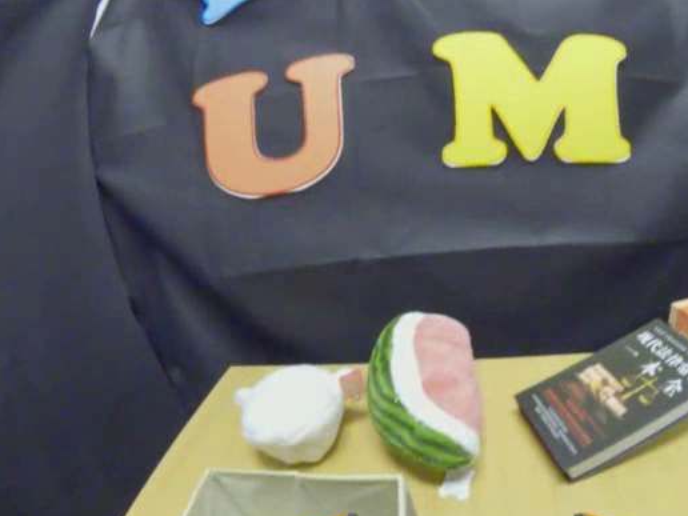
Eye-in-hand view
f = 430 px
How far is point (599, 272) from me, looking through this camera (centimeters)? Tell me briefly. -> 71.0cm.
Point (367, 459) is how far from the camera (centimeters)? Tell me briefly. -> 52.6cm or so.
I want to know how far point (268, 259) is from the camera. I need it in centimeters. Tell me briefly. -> 86.5cm from the camera.
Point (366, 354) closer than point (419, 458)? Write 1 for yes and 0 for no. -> 0
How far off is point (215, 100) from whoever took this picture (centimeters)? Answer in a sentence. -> The depth is 82.8cm.
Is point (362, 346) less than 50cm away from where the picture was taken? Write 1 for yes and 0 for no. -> 0
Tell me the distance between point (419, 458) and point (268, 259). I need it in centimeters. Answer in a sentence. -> It comes to 55.2cm.
